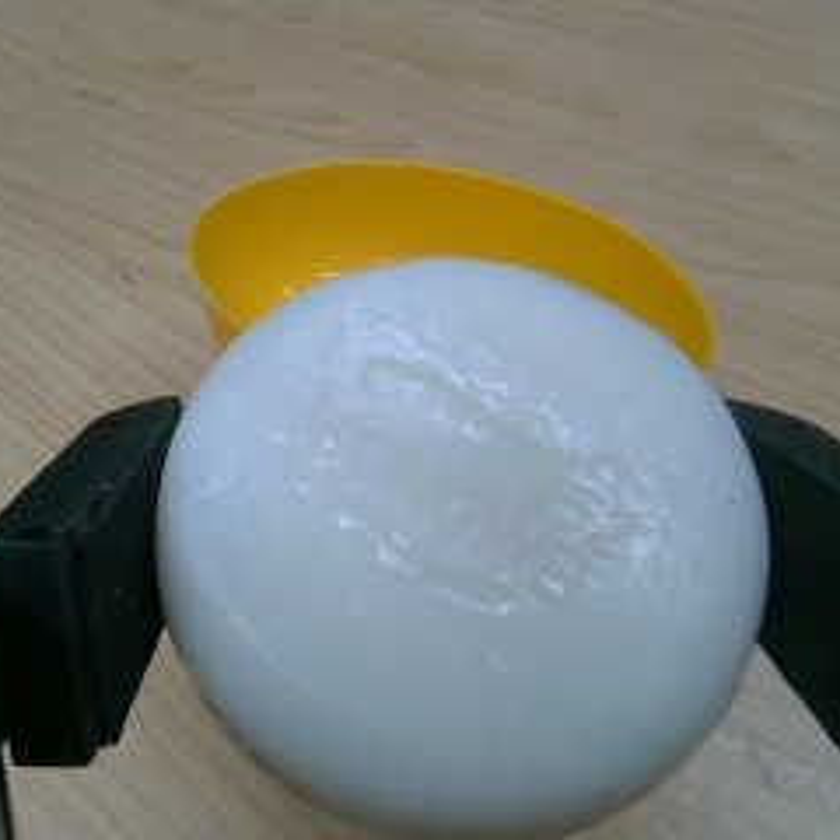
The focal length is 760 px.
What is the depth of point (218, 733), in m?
0.171
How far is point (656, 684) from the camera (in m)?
0.068
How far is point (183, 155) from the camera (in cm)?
30.9
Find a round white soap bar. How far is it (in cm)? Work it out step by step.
Position in the image: (467, 530)
Opposite edges: (159, 547), (764, 547)
Apparent size = 764 - 159 = 605 px
Physical size ≈ 6.1 cm
Distance from the camera = focal length × physical size / apparent size = 760 × 6.1 / 605 = 7.7 cm
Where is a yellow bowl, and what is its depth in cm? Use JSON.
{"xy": [313, 222], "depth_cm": 20.9}
